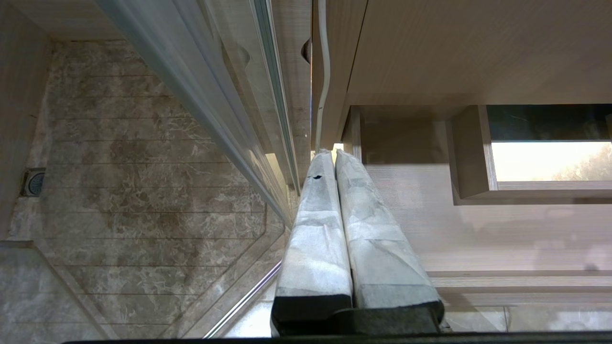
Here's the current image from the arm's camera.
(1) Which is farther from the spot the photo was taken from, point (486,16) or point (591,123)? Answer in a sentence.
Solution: In terms of distance to the camera, between point (486,16) and point (591,123) the larger belongs to point (591,123).
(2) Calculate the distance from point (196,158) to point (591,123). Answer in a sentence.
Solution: As the crow flies, point (196,158) to point (591,123) is 105.1 cm.
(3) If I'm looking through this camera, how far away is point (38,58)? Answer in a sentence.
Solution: Point (38,58) sits 98.3 cm from the camera.
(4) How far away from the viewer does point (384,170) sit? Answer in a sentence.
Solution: Point (384,170) sits 69.3 cm from the camera.
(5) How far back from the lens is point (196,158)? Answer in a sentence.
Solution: Point (196,158) lies at roughly 93.4 cm from the camera.
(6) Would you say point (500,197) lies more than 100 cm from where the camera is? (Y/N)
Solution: N
